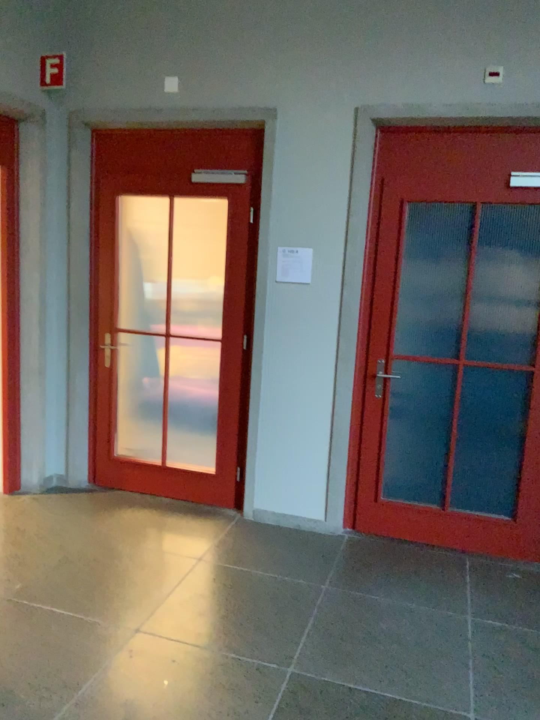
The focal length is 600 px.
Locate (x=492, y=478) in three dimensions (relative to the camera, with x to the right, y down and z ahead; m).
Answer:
(1.27, 0.71, 3.40)

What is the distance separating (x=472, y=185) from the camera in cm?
323

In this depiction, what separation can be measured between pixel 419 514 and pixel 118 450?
2.03 m

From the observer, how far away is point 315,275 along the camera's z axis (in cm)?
349

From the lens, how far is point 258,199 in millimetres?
3559

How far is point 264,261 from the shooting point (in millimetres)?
3582

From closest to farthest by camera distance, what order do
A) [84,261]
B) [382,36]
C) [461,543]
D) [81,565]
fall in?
1. [81,565]
2. [382,36]
3. [461,543]
4. [84,261]

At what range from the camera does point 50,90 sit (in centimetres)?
375

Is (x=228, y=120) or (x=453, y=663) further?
(x=228, y=120)

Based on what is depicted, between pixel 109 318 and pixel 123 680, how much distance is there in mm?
2317

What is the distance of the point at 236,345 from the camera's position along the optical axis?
3.75 m

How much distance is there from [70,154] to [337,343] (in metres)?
2.12

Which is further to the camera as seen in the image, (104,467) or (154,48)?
(104,467)

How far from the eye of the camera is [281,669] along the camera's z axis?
2.36 metres

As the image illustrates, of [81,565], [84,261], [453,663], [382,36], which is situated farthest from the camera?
[84,261]

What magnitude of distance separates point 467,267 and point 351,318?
2.28 feet

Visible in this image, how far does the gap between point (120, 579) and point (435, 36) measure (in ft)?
10.5

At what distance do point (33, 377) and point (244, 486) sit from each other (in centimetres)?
156

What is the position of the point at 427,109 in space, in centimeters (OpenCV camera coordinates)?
(85, -130, 321)

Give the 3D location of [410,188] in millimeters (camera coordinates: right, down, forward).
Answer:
(784, -905, 3312)

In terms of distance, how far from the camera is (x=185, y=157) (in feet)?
12.2

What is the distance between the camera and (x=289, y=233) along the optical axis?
11.5 ft

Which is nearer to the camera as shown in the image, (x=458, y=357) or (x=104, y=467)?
(x=458, y=357)
